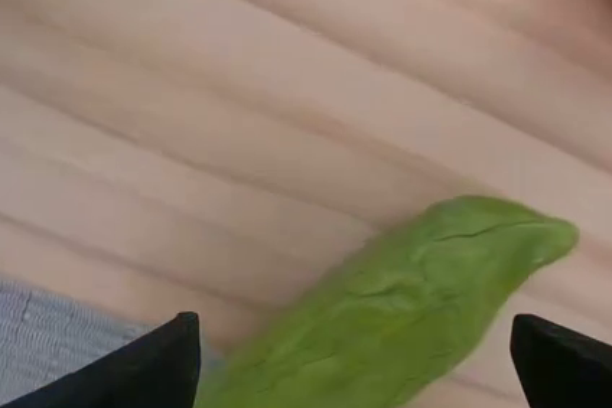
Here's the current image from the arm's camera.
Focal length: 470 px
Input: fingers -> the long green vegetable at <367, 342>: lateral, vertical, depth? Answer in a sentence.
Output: It's 3mm to the right, 21mm down and 29mm forward.
